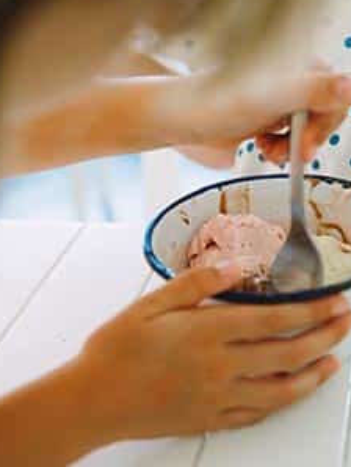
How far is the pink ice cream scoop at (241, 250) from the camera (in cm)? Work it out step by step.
Opposite edges: (187, 247), (281, 247)
Real span ≈ 7.5 cm
Span in the image = 281 - 187 = 94 px
Focal length ≈ 980 px
Distance from the camera = focal length · real span / span in the image = 980 · 7.5 / 94 = 78.2 cm
